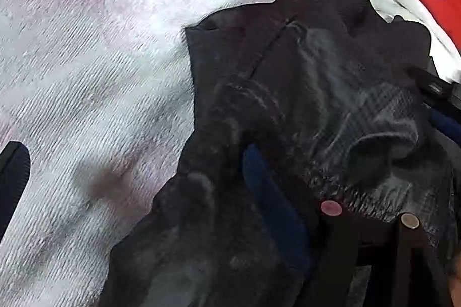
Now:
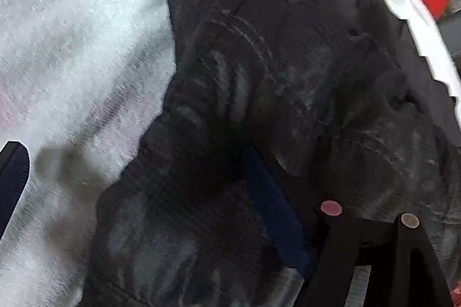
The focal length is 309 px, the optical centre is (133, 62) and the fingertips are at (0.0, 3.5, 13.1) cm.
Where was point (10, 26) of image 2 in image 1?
[36, 77]
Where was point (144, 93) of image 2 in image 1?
[162, 146]
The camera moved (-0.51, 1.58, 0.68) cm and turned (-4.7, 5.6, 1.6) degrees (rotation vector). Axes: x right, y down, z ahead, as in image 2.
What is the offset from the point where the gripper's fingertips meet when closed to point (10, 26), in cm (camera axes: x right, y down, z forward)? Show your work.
Same point in image 1: (36, 77)
Lens distortion: too large to triangulate
Depth by eye ≈ 15.2 cm
Right of the camera ≈ -6.4 cm
Down from the camera ≈ -1.8 cm
From the fingertips = (right, down, depth) - fingertips = (-6.4, -1.8, 15.2) - (0.0, 3.5, 13.1) = (-6.4, -5.3, 2.1) cm
Would closing now pinch that exact spot? no
